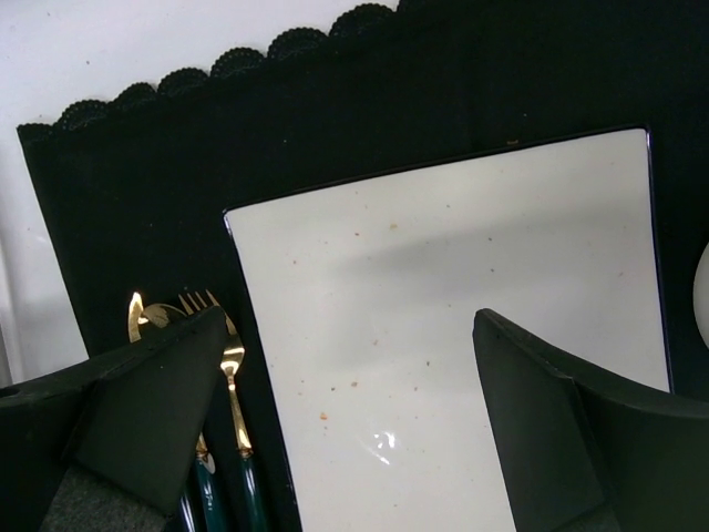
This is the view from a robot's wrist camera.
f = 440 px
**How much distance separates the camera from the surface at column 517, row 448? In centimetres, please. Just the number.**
10

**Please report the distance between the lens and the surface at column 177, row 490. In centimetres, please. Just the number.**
11

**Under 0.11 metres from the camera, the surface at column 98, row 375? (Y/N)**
Y

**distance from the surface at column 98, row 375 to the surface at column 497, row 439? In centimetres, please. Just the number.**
10

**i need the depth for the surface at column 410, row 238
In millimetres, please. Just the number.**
231

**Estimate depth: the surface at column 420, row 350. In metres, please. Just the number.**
0.24

